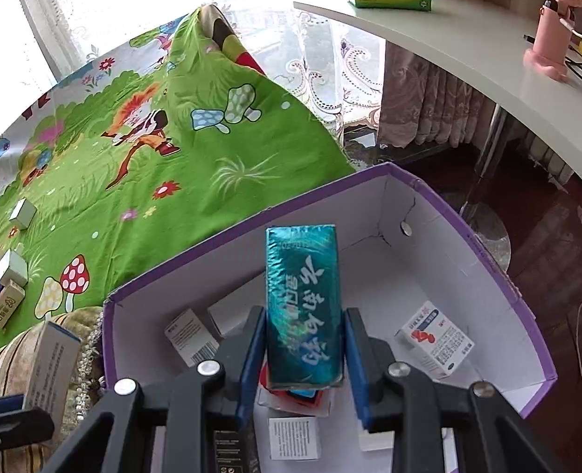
What is the distance between the camera and point (155,422)?
(A) 64 mm
(B) 93 mm
A

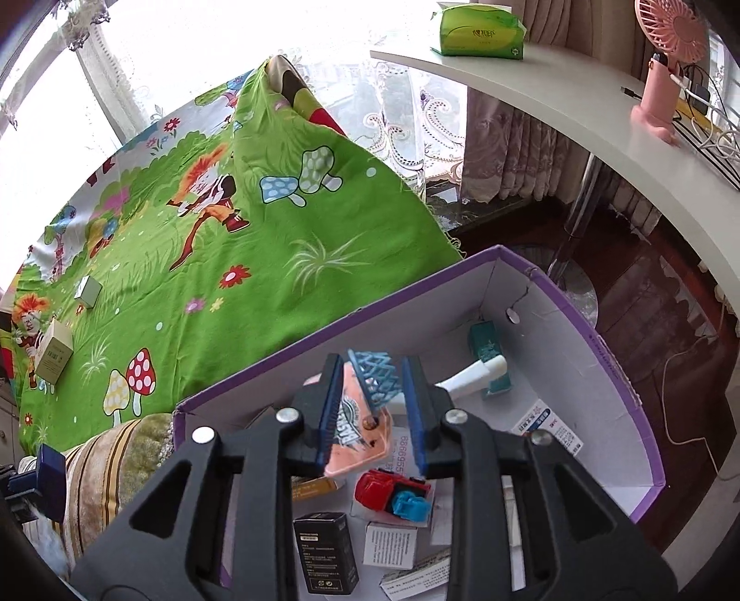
What is the distance between the camera and point (166,146)?
(A) 431 mm
(B) 764 mm
(C) 1355 mm
(D) 2401 mm
A

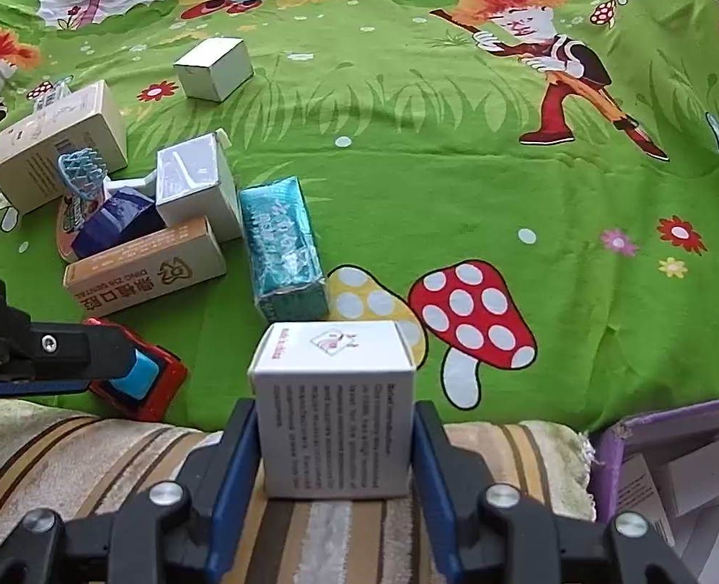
What is the distance between the camera and point (620,127)?
(A) 267 mm
(B) 151 mm
(C) 86 mm
(D) 470 mm
A

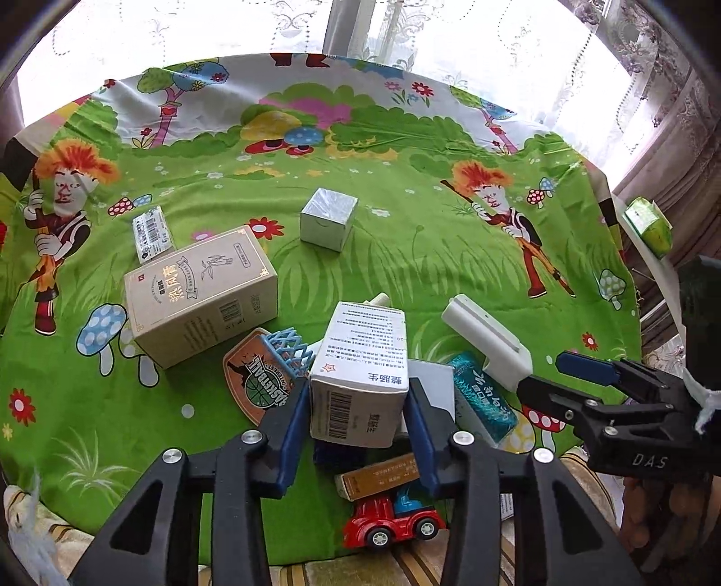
What is the distance between the camera and point (446,489)?
(A) 109 mm
(B) 64 mm
B

